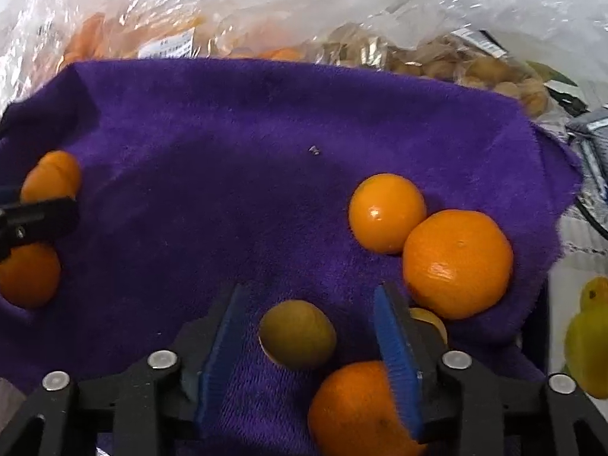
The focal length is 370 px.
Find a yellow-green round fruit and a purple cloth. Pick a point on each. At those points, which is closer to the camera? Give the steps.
Yellow-green round fruit: at (296, 335), depth ≈ 11.9 cm
Purple cloth: at (220, 169), depth ≈ 19.8 cm
Compare the depths: 11.9 < 19.8
Closer to the camera: yellow-green round fruit
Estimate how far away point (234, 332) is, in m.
0.092
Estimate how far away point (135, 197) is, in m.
0.190
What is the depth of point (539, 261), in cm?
11.8
